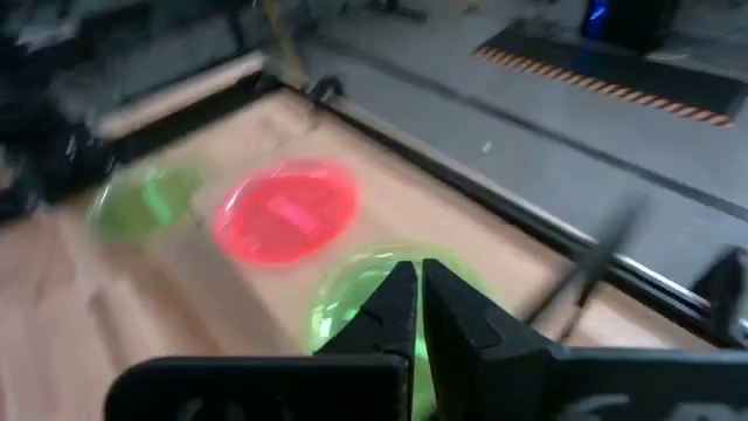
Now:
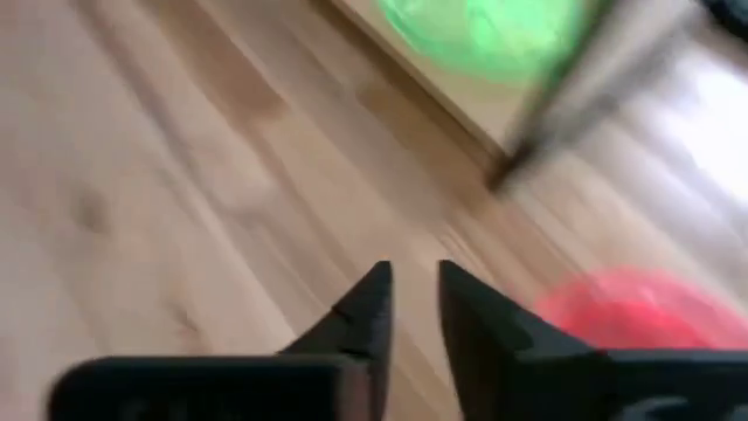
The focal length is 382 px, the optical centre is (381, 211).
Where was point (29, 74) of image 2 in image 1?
[32, 375]
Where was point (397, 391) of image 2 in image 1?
out of view
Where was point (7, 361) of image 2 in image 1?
out of view
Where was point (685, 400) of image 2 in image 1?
on the gripper
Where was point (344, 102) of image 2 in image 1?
hidden
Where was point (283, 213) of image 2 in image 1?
out of view
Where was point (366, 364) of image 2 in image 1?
on the gripper
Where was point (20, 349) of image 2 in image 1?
out of view
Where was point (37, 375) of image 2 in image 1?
out of view
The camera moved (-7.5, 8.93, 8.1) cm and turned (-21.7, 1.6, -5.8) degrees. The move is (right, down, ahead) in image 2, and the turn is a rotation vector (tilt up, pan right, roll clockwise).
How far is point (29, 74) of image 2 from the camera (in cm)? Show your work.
Same point in image 1: (32, 375)
Lens distortion: small
With the camera's turn undone = (32, 375) rotated by (21.7, -1.6, 5.8) degrees = (29, 189)
Disparity in y = 189 - 74 = 115 px
Pixels from centre = 189 - 211 = -22 px
Depth = (focal length * move down - pixels from centre * move ahead) / disparity = (382 * 8.93 - (-22) * 8.1) / 115 = (3411.26 - (-178.2)) / 115 = 3589.46 / 115 = 31.2 cm
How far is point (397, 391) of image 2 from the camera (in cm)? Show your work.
Same point in image 1: out of view, so can't triangulate
Depth by eye ~ 21.5 cm
